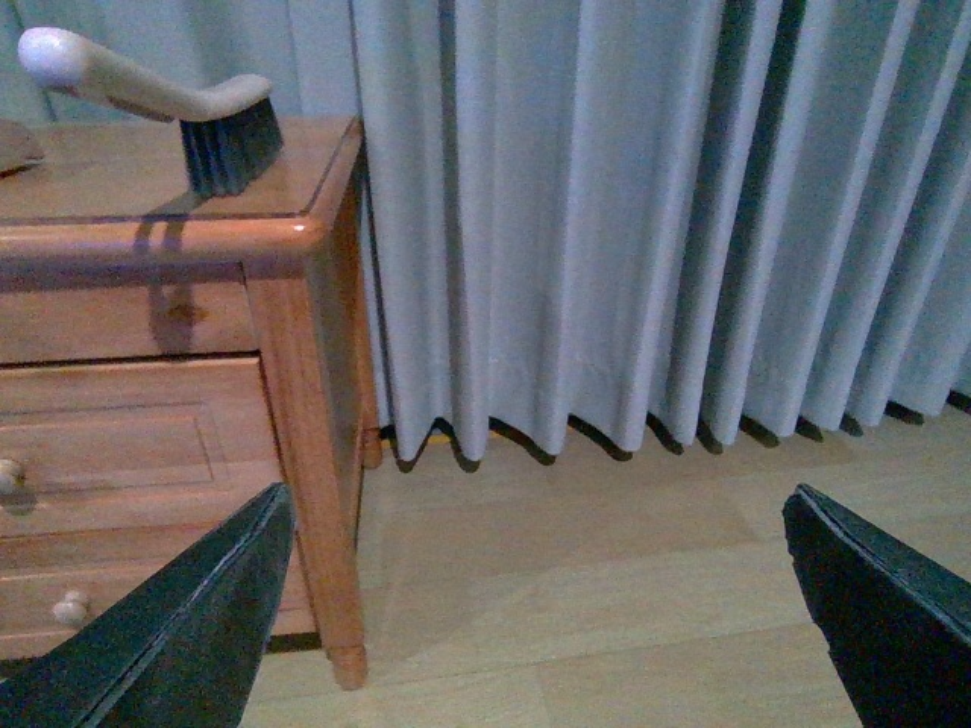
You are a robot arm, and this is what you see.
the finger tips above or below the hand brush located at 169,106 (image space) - below
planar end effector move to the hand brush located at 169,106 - 19.9 cm left / 2.7 cm up
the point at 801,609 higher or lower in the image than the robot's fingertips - lower
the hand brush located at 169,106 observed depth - 35.9 cm
